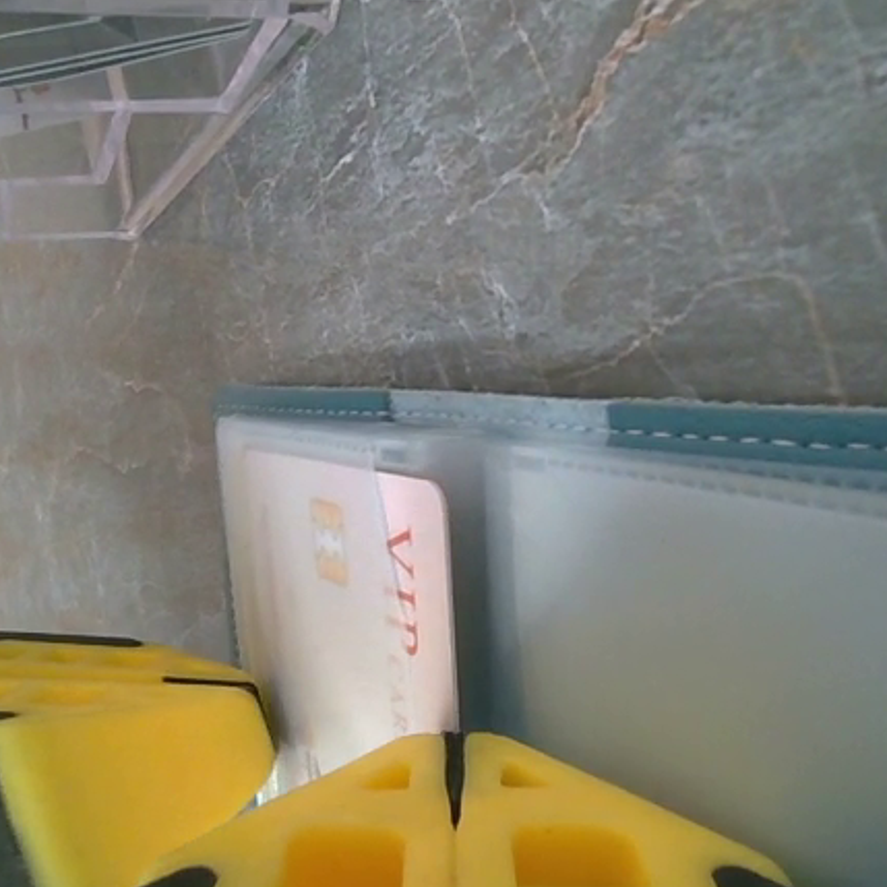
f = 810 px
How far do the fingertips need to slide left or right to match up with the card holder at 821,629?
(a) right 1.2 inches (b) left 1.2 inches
(a)
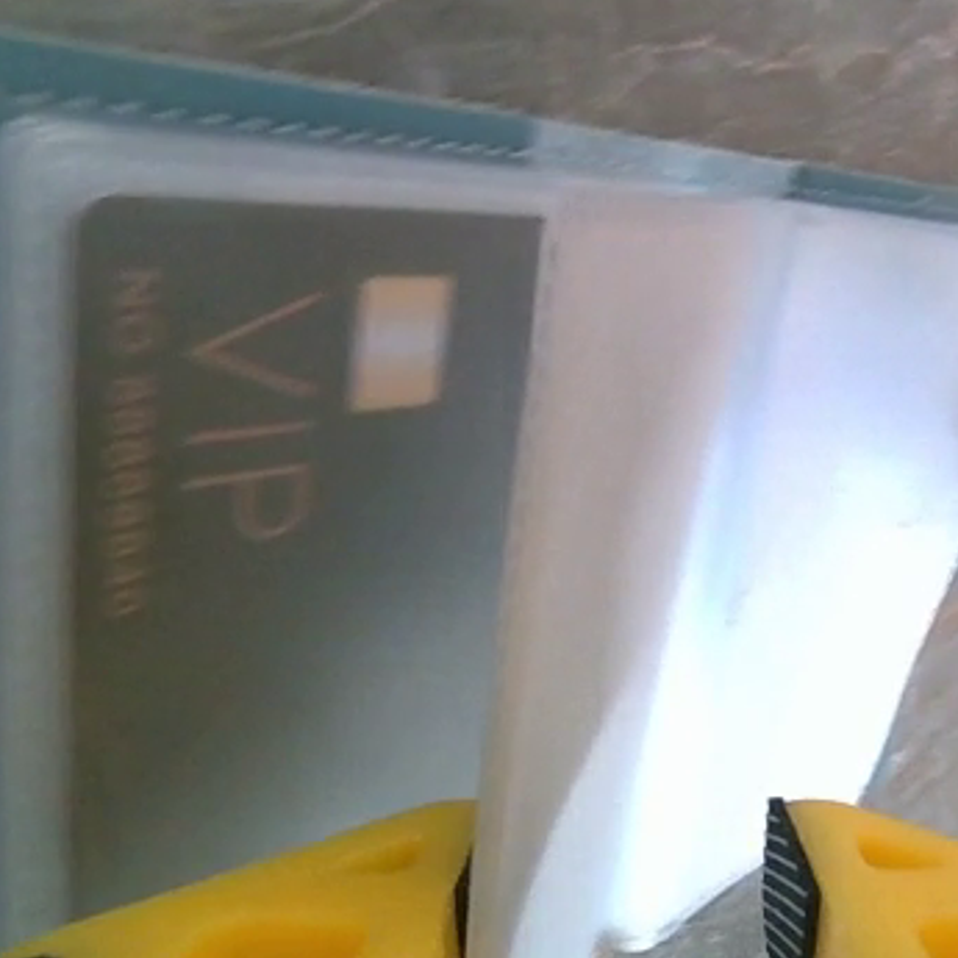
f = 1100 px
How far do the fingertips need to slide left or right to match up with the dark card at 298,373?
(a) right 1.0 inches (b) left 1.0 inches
(b)
